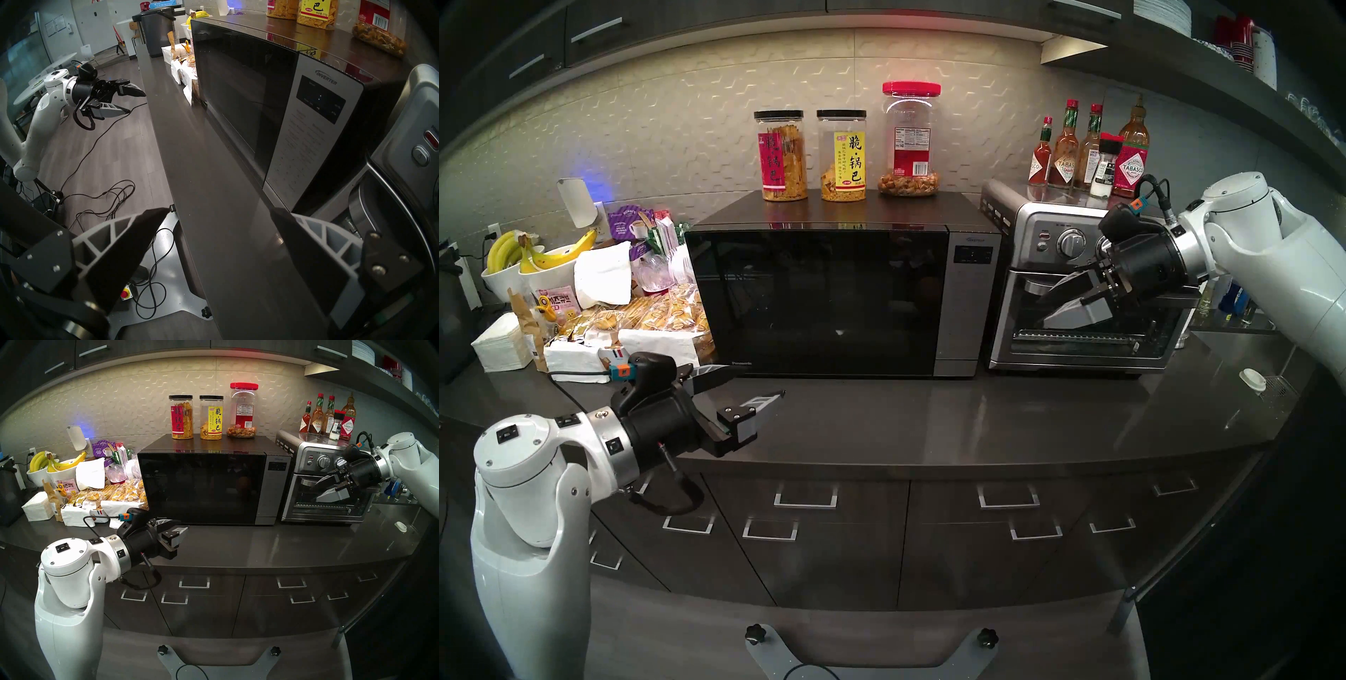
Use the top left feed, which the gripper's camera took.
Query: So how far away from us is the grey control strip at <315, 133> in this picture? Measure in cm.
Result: Roughly 19.1 cm
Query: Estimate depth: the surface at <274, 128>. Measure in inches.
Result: Roughly 10.4 in
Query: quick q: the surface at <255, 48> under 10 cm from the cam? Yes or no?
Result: No
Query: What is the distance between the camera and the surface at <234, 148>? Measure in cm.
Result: Roughly 50.0 cm
